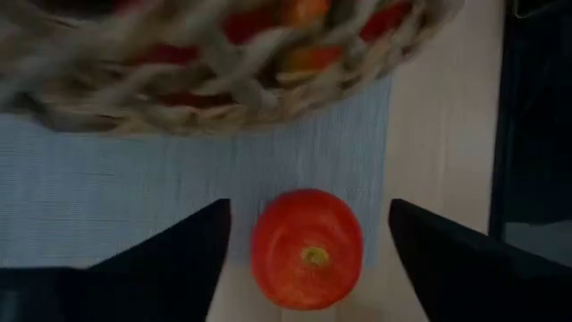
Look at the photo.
In this picture, how far from the camera is the red fruit located at [307, 248]? (Unit: m) Reply in plain English.
The scene depth at the red fruit located at [307, 248] is 0.168 meters.
Give me the range from the camera to the surface at [297, 46]. (Unit: m) Reply in plain English.
From the look of it, the surface at [297, 46] is 0.065 meters from the camera.
What distance is the surface at [298, 233] from the camera at? (Unit: m) Reply in plain English.
Along the camera's viewing axis, the surface at [298, 233] is 0.169 meters out.
Give me the depth of the surface at [261, 184]. (Unit: m) Reply in plain English.
Seen from the camera, the surface at [261, 184] lies at a depth of 0.224 meters.
